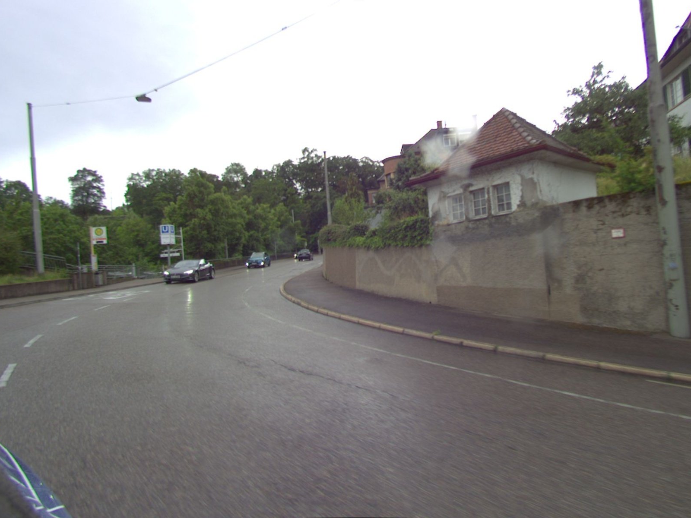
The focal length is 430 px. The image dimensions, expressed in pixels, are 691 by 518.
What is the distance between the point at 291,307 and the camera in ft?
48.4

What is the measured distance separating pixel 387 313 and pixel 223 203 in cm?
3539

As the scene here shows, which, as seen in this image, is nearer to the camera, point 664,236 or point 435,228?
point 664,236

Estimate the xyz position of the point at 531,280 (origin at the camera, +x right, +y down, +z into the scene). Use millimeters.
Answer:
(4665, 518, 10633)

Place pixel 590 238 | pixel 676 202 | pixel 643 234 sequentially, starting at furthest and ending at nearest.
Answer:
pixel 590 238 > pixel 643 234 > pixel 676 202

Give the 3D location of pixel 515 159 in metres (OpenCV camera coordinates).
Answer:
(4.31, -2.43, 10.75)

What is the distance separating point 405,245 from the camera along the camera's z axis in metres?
14.3

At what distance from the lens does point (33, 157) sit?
2176cm

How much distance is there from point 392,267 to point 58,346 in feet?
32.3

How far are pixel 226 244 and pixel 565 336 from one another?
1646 inches

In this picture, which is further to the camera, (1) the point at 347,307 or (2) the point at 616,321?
(1) the point at 347,307

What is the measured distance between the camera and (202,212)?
4298 cm

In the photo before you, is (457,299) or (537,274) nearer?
(537,274)

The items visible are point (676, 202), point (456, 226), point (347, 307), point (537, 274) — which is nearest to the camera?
point (676, 202)

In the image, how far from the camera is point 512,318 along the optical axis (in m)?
10.7

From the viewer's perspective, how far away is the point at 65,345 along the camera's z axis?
8412mm

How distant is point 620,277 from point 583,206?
1785 mm

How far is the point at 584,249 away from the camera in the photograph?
9895mm

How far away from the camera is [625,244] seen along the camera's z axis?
30.6 ft

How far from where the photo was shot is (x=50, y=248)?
44306mm

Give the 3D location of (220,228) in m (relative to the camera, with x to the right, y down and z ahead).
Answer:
(-12.89, -3.05, 44.96)

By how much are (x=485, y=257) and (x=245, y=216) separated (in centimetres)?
4823

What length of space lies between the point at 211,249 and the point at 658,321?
129 feet
